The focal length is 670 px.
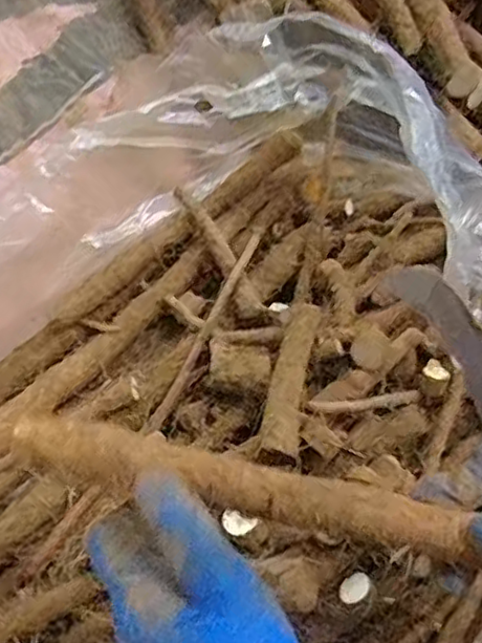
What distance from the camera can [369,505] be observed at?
300 mm

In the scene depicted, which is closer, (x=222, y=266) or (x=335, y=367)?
(x=335, y=367)

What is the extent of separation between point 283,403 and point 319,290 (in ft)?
0.319

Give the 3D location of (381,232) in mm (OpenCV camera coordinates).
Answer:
(108, -68, 508)

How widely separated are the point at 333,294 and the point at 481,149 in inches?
6.28

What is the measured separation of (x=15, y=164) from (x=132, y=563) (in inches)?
17.26

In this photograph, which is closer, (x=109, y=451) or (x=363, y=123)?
(x=109, y=451)

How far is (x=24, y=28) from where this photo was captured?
2.139 feet

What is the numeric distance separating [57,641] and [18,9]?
566 mm

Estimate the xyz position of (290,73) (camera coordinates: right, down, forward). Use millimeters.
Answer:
(36, -177, 477)

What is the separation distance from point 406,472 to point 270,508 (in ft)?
0.577

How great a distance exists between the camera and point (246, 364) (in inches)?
18.19

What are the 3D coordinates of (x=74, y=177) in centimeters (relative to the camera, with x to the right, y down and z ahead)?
(-15.0, -12.9, 60.5)

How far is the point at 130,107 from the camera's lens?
1.628ft

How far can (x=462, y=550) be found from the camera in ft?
0.960

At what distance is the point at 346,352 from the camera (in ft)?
1.472

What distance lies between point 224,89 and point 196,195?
8.4 centimetres

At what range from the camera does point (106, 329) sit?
1.653 feet

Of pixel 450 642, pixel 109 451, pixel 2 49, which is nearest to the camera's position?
pixel 109 451

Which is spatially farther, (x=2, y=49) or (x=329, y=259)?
(x=2, y=49)

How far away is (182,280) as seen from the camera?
1.679 ft

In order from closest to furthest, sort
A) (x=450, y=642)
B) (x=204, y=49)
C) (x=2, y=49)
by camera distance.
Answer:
(x=450, y=642), (x=204, y=49), (x=2, y=49)

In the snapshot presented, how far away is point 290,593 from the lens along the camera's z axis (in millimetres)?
414
